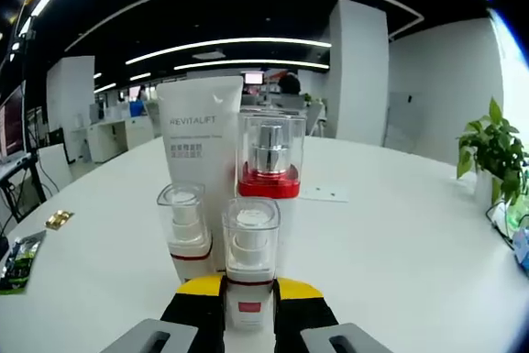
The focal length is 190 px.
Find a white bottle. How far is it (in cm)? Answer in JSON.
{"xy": [250, 217], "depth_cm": 9.7}
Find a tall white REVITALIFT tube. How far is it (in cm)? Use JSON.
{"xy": [200, 109], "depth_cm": 10.7}
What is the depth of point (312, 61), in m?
4.107
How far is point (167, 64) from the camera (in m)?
4.418
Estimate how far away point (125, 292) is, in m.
0.158
